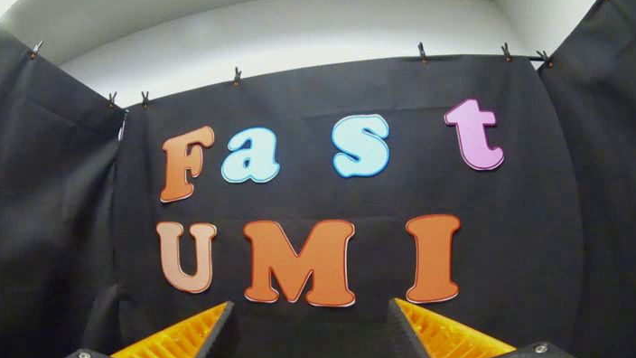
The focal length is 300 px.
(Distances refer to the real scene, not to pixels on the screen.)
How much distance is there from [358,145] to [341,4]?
5.455ft

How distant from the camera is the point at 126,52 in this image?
82.63 inches

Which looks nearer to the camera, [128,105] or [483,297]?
[483,297]

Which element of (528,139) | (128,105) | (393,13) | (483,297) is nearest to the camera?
(483,297)

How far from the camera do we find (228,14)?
1.991 meters

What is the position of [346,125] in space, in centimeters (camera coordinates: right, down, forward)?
(9.2, -19.9, 94.0)

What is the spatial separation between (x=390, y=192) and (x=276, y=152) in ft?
1.291

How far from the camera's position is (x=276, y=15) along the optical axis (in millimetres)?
1883

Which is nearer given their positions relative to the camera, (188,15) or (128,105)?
(128,105)

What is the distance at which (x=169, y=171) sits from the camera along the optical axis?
104.4 centimetres

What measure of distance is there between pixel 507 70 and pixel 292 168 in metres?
0.923

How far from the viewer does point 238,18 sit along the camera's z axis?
1945 millimetres

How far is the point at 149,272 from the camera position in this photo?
3.005ft

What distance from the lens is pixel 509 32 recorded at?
5.156ft

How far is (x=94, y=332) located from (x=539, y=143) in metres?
1.804

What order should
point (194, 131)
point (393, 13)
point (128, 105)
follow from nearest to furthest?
point (194, 131)
point (128, 105)
point (393, 13)

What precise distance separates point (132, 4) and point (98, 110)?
155.9 centimetres

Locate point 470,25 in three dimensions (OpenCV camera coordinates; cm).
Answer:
(109.0, -125.1, 163.2)

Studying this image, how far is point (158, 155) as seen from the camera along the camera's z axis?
42.89 inches

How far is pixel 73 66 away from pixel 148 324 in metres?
3.381

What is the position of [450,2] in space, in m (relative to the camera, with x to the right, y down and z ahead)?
(1.039, -1.576, 1.734)

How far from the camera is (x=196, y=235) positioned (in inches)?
36.24

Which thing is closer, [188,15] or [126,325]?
[126,325]
